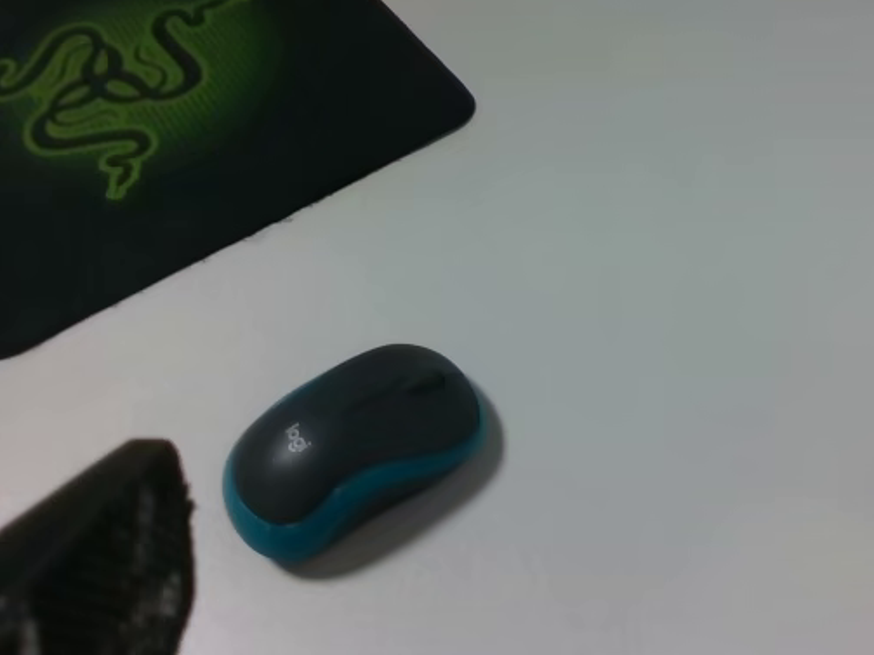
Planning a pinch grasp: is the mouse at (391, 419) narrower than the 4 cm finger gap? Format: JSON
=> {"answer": false}
